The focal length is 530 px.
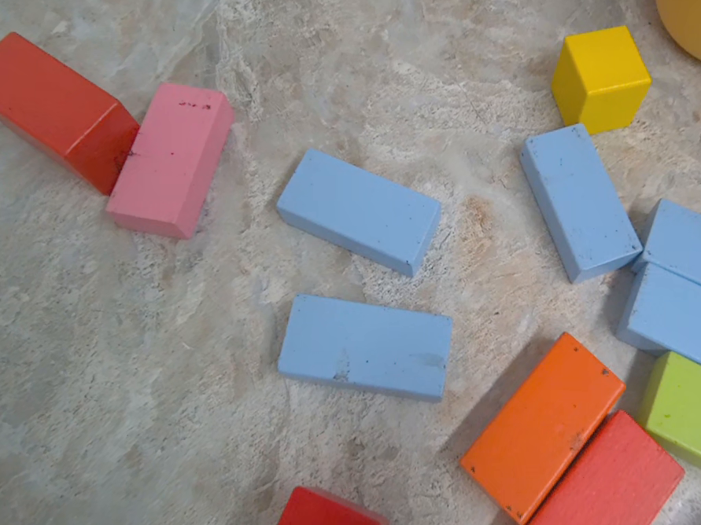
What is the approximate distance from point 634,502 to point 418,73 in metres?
0.19

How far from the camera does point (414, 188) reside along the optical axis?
0.732 ft

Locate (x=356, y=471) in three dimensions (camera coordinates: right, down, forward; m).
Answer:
(0.004, 0.068, 0.189)

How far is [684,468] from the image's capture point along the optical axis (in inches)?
6.63

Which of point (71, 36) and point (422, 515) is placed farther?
point (71, 36)

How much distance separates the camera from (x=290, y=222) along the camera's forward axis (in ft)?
0.73

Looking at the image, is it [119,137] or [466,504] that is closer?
[466,504]

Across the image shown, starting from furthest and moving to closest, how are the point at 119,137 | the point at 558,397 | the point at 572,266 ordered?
the point at 119,137 > the point at 572,266 > the point at 558,397

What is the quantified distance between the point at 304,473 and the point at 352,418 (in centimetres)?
2.3

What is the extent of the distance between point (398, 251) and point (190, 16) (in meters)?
0.16

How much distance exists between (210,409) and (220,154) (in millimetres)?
99

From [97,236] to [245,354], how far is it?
0.08 metres

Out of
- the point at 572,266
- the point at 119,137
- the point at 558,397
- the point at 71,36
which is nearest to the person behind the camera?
the point at 558,397

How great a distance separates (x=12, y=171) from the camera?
0.832 ft

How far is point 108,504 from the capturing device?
20.0cm

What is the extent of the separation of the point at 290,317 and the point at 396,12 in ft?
0.49

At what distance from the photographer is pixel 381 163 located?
9.03 inches

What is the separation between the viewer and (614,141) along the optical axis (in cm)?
21.6

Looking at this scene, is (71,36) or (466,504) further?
(71,36)

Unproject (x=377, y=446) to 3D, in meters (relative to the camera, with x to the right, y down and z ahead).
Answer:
(0.011, 0.061, 0.191)

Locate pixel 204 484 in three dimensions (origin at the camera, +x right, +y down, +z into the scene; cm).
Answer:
(-4.7, 7.1, 19.6)

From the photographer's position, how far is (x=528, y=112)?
0.744ft

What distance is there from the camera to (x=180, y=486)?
0.20 metres
